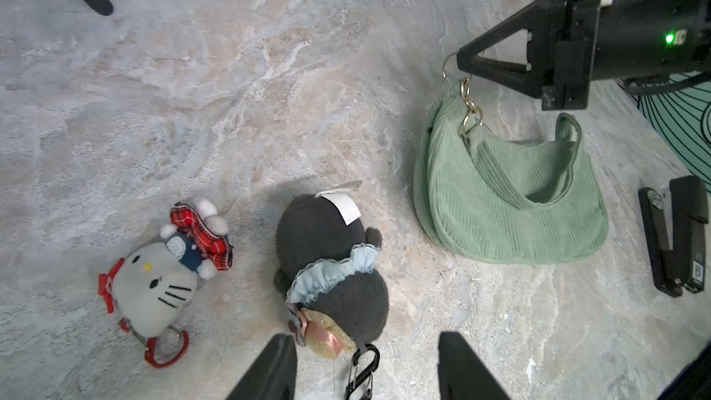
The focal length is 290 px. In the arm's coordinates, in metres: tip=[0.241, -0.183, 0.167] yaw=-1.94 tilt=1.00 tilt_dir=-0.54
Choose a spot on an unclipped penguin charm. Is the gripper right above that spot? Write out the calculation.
Unclipped penguin charm: at (334, 300)
Spot straight below the gripper: (322, 351)
Offset right in the image ~ 0.005 m
Offset up in the image ~ 0.029 m
Image right, in the arm's axes = (cos(yaw), sin(yaw)) = (cos(-1.94), sin(-1.94)) = (-0.361, -0.933)
Image up, in the arm's axes = (-sin(yaw), cos(yaw)) = (0.933, -0.361)
Move = offset right * image right + offset up * image up = 0.005 * (-0.361, -0.933) + 0.029 * (0.933, -0.361) = (0.025, -0.015) m
Goal = tip + move = (0.241, -0.183) + (0.025, -0.015) = (0.266, -0.198) m
Distance to move = sqrt(0.025**2 + (-0.015)**2) = 0.029 m
Lined up (within 0.02 m)? 0.029 >= 0.02, so no
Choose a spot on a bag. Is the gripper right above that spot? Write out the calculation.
Bag: at (506, 208)
Spot straight below the gripper: (322, 351)
Offset right in the image ~ 0.194 m
Offset up in the image ~ 0.129 m
Image right, in the arm's axes = (cos(yaw), sin(yaw)) = (cos(-1.94), sin(-1.94)) = (-0.361, -0.933)
Image up, in the arm's axes = (-sin(yaw), cos(yaw)) = (0.933, -0.361)
Move = offset right * image right + offset up * image up = 0.194 * (-0.361, -0.933) + 0.129 * (0.933, -0.361) = (0.050, -0.228) m
Goal = tip + move = (0.241, -0.183) + (0.050, -0.228) = (0.291, -0.411) m
Distance to move = sqrt(0.050**2 + (-0.228)**2) = 0.233 m
Lined up (within 0.02 m)? 0.233 >= 0.02, so no
